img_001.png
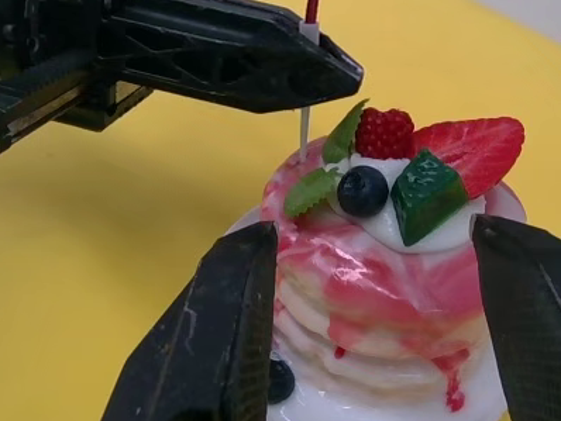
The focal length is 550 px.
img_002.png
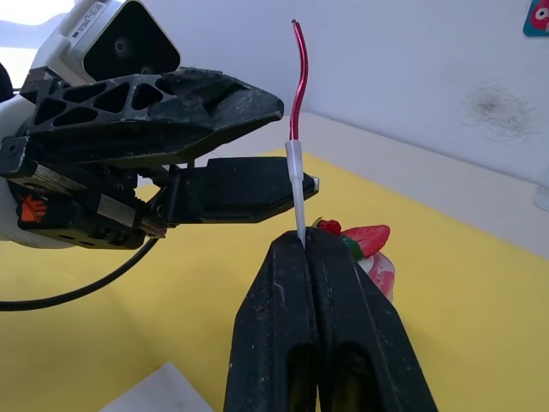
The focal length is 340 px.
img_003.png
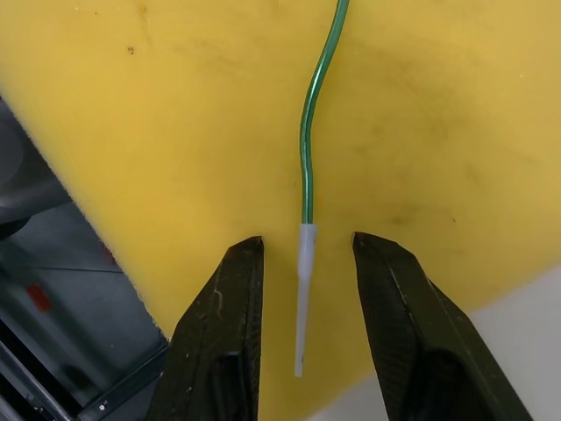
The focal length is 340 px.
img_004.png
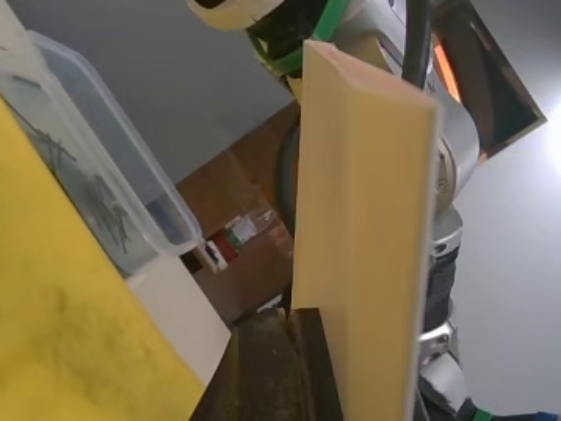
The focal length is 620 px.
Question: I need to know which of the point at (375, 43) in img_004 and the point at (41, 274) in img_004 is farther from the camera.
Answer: The point at (41, 274) in img_004.

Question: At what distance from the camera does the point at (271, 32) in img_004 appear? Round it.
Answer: 0.24m.

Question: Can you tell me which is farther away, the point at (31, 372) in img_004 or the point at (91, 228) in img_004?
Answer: The point at (91, 228) in img_004.

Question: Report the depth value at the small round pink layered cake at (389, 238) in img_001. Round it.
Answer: 0.15m.

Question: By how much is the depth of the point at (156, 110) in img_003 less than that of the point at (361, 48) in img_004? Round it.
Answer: 0.15m.

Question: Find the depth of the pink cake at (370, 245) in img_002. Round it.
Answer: 0.22m.

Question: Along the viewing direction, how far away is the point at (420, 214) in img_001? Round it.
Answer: 0.15m.

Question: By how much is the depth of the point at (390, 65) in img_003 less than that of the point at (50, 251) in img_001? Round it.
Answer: 0.14m.

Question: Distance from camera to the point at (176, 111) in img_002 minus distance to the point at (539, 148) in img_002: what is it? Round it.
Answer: -0.48m.

